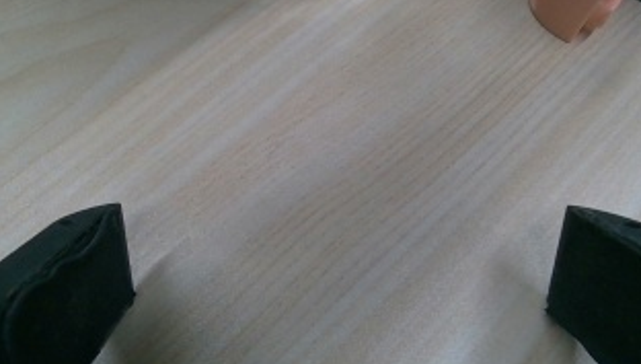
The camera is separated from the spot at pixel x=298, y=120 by 121 millimetres.
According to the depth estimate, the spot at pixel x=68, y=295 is 63 millimetres from the camera.
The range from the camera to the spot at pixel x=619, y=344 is 74 millimetres.
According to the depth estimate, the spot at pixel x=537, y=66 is 133 millimetres from the camera.
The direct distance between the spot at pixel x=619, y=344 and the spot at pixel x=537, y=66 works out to 85 millimetres.
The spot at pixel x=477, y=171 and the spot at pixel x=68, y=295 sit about 95 millimetres from each other.
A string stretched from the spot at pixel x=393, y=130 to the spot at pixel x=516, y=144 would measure 33 millimetres.
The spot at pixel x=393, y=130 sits 121 millimetres from the camera.
